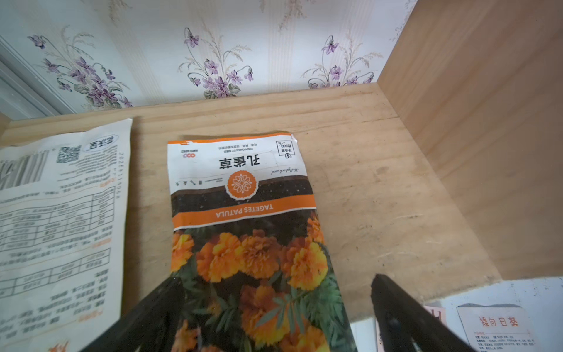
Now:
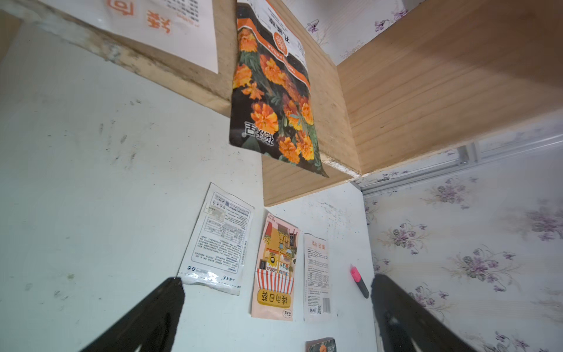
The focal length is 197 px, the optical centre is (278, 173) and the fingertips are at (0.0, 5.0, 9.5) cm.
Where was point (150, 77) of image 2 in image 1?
out of view
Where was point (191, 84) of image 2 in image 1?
out of view
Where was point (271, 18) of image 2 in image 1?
[224, 157]
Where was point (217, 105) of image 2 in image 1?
out of view
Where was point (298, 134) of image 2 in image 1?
[280, 348]
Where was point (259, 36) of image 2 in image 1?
[200, 216]
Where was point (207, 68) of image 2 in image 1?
out of view
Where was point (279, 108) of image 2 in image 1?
[231, 331]
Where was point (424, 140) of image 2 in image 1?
out of view
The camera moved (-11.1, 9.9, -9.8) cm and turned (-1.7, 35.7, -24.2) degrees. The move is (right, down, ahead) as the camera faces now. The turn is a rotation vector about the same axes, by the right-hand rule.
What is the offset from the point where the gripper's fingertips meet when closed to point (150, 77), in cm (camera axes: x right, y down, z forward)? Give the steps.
In image 1: out of view, so can't triangulate
Depth by eye ≈ 11.0 cm
Right of the camera ≈ -7.1 cm
Down from the camera ≈ -5.0 cm
From the fingertips = (right, down, depth) − fingertips = (-7.1, -5.0, 11.0) − (0.0, 5.0, 9.5) = (-7.1, -10.0, 1.5) cm
Would closing now pinch that exact spot? no
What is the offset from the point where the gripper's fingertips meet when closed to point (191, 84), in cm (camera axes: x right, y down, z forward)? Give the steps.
In image 1: out of view, so can't triangulate
Depth by eye ≈ 11.8 cm
Right of the camera ≈ -5.2 cm
Down from the camera ≈ -5.0 cm
From the fingertips = (right, down, depth) − fingertips = (-5.2, -5.0, 11.8) − (0.0, 5.0, 9.5) = (-5.2, -10.0, 2.3) cm
Would closing now pinch that exact spot? no
